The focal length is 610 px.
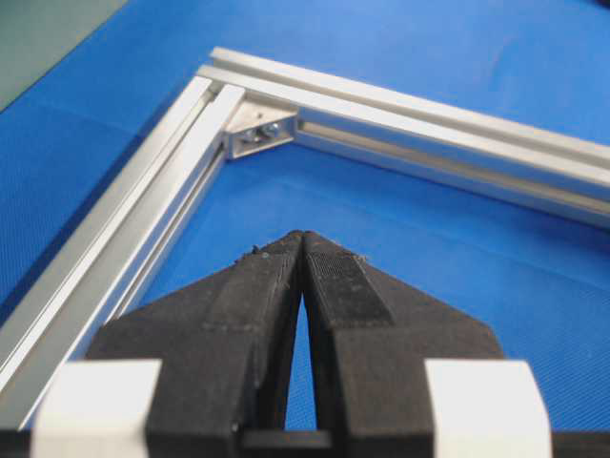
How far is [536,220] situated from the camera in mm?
310

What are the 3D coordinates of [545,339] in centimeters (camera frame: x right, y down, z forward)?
(10.9, 5.0, 26.4)

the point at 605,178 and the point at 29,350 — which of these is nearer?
the point at 29,350

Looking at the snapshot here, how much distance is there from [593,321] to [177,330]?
247 millimetres

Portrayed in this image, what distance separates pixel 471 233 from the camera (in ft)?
0.990

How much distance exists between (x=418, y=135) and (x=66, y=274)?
0.180 m

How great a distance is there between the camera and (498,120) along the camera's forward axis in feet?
1.029

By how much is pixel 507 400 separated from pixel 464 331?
0.013m

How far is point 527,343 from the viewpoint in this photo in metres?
0.262

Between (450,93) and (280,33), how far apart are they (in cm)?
12.2

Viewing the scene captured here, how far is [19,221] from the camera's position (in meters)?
0.292

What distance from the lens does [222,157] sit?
1.056 ft

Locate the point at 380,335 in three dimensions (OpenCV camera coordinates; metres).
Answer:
(0.011, 0.014, 0.076)

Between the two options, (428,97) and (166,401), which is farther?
(428,97)

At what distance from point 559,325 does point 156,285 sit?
7.07 inches

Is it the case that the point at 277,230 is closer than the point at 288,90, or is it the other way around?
the point at 277,230

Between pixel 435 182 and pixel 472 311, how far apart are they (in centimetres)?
8.1

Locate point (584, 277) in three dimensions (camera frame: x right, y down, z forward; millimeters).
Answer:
(138, 25, 287)

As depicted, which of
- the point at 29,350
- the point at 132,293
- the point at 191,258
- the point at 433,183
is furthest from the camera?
the point at 433,183

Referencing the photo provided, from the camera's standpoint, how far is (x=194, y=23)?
41.6 centimetres

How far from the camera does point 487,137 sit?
1.024 ft

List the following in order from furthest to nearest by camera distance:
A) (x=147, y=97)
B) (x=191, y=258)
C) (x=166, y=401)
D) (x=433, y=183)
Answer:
(x=147, y=97)
(x=433, y=183)
(x=191, y=258)
(x=166, y=401)

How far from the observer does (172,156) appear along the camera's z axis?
0.966 feet
